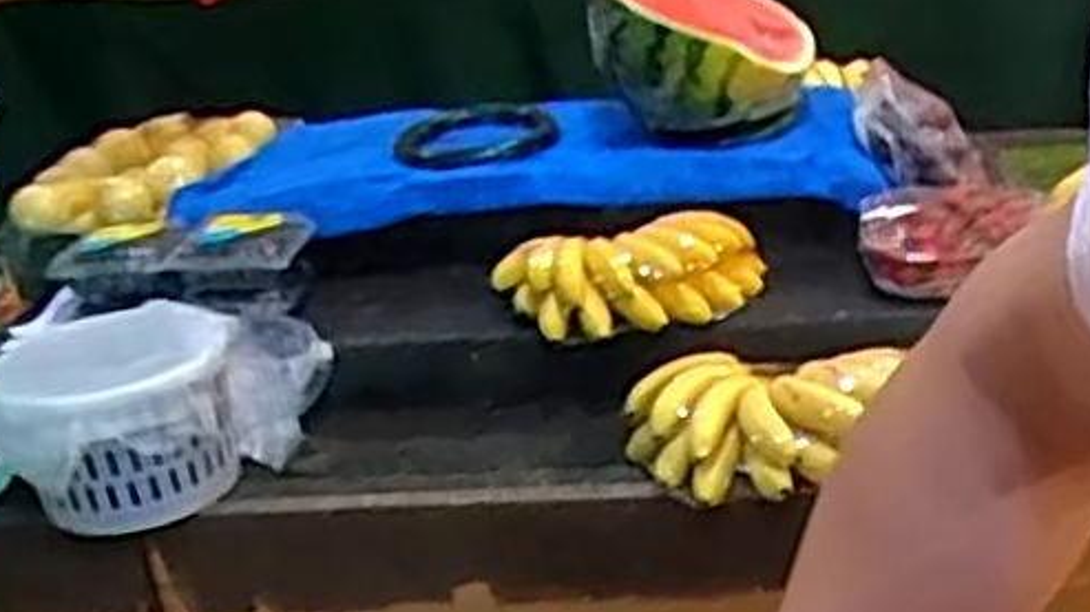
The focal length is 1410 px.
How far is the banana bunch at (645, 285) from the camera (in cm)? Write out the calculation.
Edge pixels: (497, 294), (759, 245)
True span ≈ 21.8 cm
Span in pixels = sqrt((759 - 497)^2 + (294 - 245)^2) = 267 px
Distance from the camera = focal length * true span / span in pixels = 1410 * 21.8 / 267 = 115.1 cm
